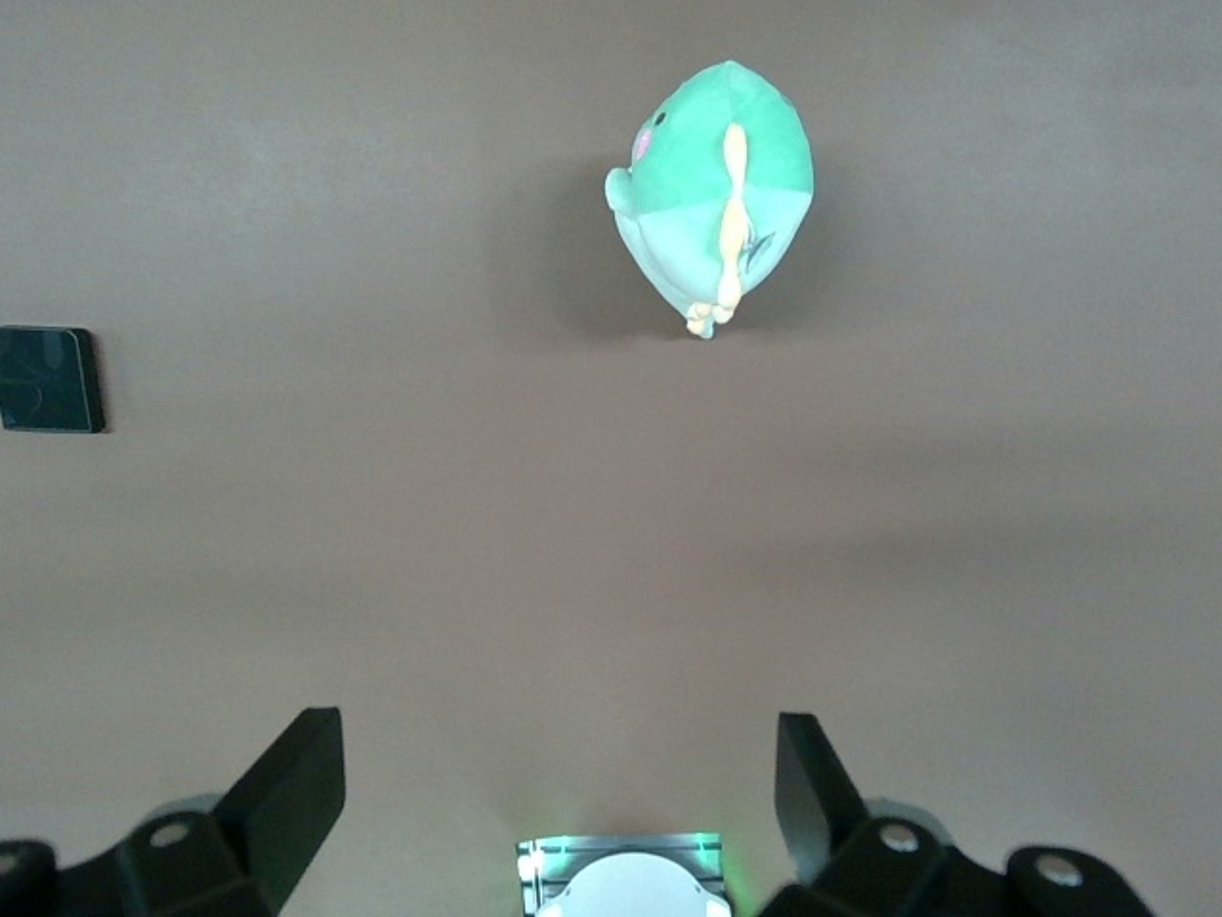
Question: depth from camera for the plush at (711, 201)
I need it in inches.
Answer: ~15.4 in

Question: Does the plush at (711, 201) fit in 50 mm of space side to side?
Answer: No

